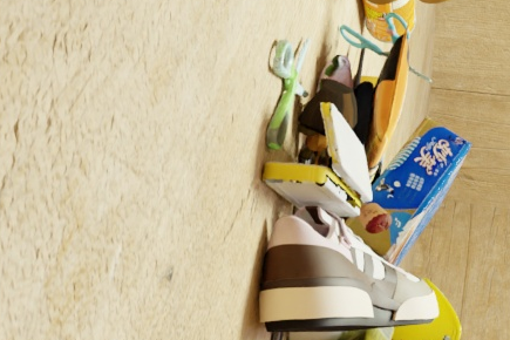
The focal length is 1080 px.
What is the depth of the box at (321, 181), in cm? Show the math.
Edge pixels: (339, 110), (268, 187)
Real span ≈ 10.0 cm
Span in pixels = √((339 − 268)² + (187 − 110)²) = 105 px
Distance from the camera = focal length × real span / span in pixels = 1080 × 10.0 / 105 = 102.9 cm
